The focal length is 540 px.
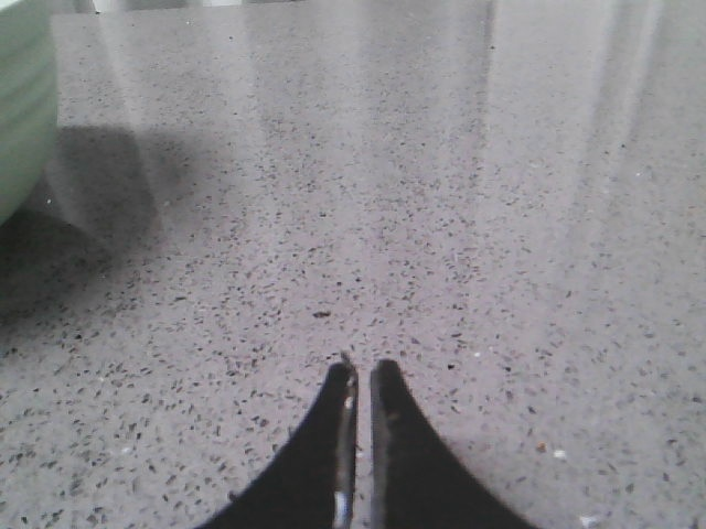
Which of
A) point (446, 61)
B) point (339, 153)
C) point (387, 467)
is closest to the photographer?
point (387, 467)

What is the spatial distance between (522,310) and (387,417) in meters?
0.114

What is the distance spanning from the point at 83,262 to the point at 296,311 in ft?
0.316

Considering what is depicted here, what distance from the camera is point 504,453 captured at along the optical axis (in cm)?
14.5

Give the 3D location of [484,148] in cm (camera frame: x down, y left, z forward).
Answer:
(-5.6, -6.8, 29.0)

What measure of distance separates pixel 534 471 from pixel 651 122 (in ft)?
0.795

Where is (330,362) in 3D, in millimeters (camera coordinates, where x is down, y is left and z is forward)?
(35, 9, 173)

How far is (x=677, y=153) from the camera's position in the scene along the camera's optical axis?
10.83 inches

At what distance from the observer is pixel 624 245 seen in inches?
8.54

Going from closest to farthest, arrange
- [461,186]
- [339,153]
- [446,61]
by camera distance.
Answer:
[461,186]
[339,153]
[446,61]

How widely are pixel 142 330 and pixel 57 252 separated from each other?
70 mm

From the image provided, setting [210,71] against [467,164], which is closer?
[467,164]

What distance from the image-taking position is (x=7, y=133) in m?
0.185

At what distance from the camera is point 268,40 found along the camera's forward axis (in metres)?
0.474

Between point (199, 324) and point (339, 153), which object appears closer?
point (199, 324)

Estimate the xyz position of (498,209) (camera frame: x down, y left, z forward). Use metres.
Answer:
(-0.019, -0.063, 0.242)

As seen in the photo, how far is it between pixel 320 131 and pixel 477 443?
217 mm

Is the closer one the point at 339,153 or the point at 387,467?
the point at 387,467

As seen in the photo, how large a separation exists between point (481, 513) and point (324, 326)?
0.411 feet

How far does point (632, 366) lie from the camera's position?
0.167m

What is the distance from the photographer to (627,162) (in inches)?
10.68

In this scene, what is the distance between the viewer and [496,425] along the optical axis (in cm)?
15.2

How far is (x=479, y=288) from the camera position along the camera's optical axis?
0.199m
